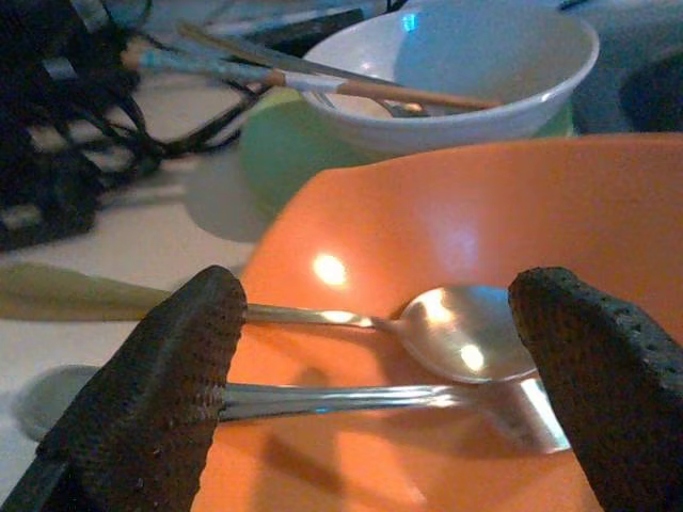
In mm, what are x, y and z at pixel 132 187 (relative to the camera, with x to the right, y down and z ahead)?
(-157, -52, 322)

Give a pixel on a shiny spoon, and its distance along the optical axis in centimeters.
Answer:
(459, 337), 15.9 centimeters

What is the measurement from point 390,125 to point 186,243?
0.495 ft

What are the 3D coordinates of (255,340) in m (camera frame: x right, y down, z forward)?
(-0.030, 0.028, 0.145)

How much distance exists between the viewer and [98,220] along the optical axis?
0.994ft

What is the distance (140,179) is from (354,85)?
19.2 centimetres

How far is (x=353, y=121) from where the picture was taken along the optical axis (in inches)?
7.78

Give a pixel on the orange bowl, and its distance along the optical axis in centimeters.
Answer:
[470, 244], 17.7 centimeters

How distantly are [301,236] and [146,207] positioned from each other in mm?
178

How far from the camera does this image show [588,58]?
0.664 feet

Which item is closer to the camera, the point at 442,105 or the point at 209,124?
the point at 442,105

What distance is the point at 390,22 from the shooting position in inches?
10.95

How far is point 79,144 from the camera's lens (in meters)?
0.345

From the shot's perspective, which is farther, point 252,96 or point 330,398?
point 252,96

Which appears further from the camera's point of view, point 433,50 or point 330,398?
point 433,50

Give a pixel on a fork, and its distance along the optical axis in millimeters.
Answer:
(363,397), 138 millimeters

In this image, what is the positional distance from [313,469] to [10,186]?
272 mm

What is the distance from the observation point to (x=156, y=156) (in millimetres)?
331

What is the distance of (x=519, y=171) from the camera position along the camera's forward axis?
0.168 m

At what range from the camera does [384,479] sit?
130 mm
